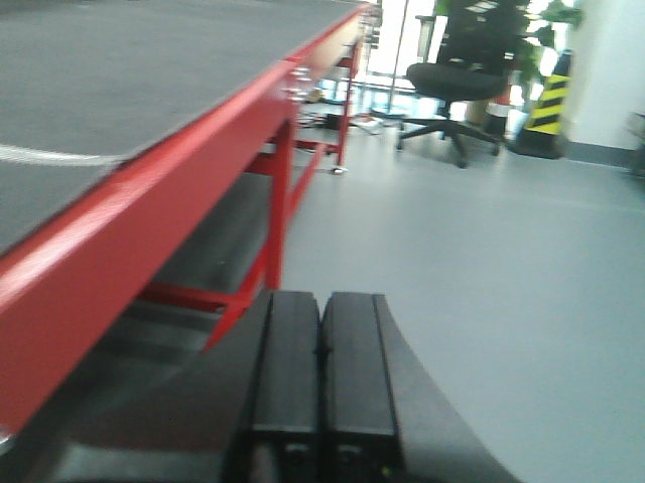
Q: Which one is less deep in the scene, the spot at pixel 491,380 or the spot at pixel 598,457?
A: spot at pixel 598,457
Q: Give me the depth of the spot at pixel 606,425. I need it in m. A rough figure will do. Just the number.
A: 1.2
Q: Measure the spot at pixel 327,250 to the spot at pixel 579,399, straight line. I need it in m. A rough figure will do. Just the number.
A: 0.9
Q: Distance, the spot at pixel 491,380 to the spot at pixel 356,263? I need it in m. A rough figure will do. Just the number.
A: 0.6
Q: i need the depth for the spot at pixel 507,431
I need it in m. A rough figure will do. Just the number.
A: 1.2
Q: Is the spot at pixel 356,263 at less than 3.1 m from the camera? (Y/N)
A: Y
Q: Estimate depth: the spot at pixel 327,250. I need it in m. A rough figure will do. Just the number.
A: 1.9
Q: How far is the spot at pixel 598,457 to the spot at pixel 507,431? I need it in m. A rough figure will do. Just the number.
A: 0.2
